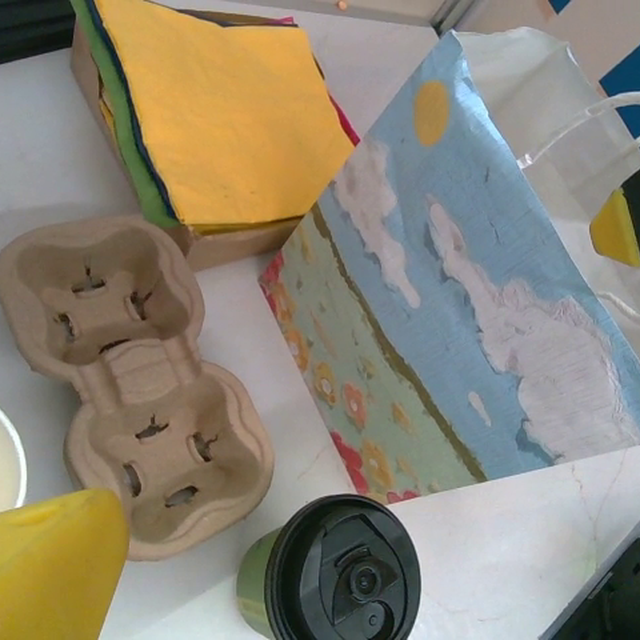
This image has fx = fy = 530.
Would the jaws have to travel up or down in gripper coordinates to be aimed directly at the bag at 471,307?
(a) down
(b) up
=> a
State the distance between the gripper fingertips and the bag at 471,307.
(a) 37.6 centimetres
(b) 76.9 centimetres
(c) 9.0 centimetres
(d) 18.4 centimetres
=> d
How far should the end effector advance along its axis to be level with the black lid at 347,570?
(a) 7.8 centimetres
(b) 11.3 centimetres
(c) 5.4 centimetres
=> b
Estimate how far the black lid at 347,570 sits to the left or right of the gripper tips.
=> 1.8 centimetres to the left.
